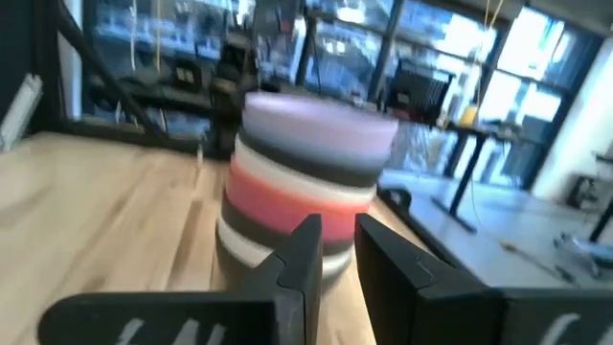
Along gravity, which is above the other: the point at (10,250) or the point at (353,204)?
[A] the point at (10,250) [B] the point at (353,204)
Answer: [B] the point at (353,204)
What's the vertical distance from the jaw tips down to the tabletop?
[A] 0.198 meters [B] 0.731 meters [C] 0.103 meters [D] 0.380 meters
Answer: [A] 0.198 meters
